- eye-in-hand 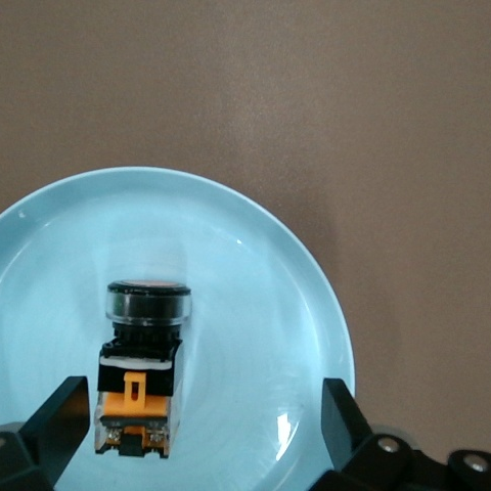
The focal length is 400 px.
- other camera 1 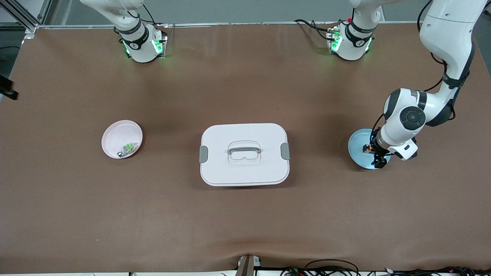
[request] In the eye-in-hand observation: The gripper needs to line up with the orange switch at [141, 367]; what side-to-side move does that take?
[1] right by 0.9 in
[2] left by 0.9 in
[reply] [2]
